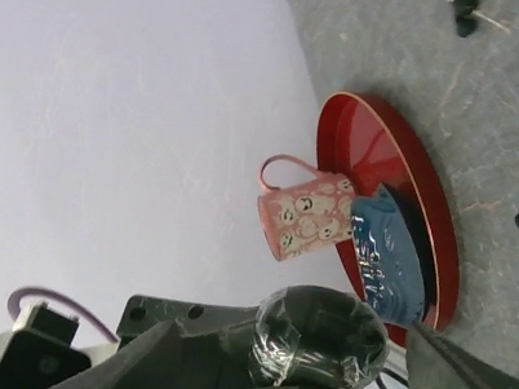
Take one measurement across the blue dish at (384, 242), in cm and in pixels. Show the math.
Actual size: about 14.2 cm
Edges: (374, 196), (402, 324)
Size in the image = sqrt((402 - 374)^2 + (324 - 196)^2) = 131 px
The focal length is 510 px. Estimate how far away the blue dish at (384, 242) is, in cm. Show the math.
Depth = focal length * actual size / size in the image = 510 * 14.2 / 131 = 55.3 cm
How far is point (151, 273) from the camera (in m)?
0.732
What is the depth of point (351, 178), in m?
0.658
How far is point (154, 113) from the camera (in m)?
0.716
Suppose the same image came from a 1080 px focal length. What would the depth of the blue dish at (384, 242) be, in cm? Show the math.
Depth = focal length * actual size / size in the image = 1080 * 14.2 / 131 = 117.1 cm
